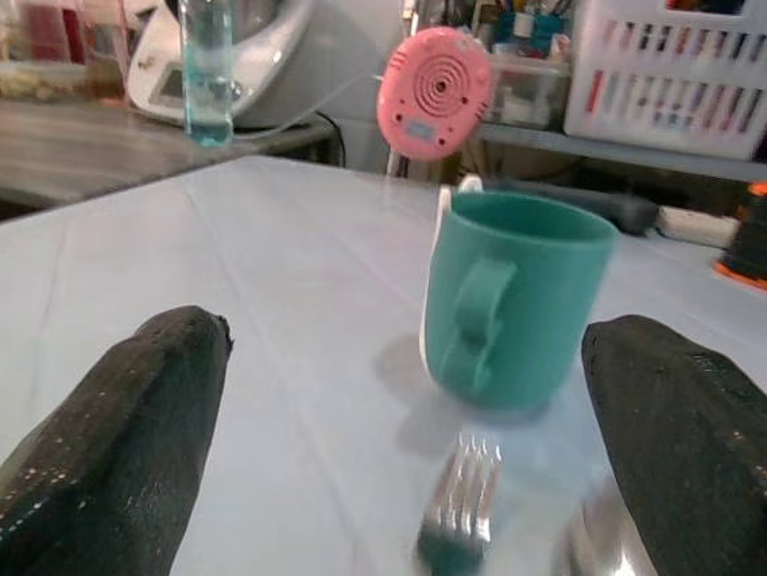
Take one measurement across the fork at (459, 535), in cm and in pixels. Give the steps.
Real span ≈ 2.3 cm
Edges: (422, 523), (486, 545)
Span in the image = √((486 - 422)² + (545 - 523)²) = 68 px
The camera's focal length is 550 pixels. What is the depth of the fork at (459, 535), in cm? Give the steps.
Depth = focal length × real span / span in the image = 550 × 2.3 / 68 = 18.6 cm
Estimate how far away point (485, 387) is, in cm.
23.7
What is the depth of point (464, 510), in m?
0.19
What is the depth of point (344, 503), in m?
0.20
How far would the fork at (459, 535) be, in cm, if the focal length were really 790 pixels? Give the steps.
Depth = focal length × real span / span in the image = 790 × 2.3 / 68 = 26.7 cm
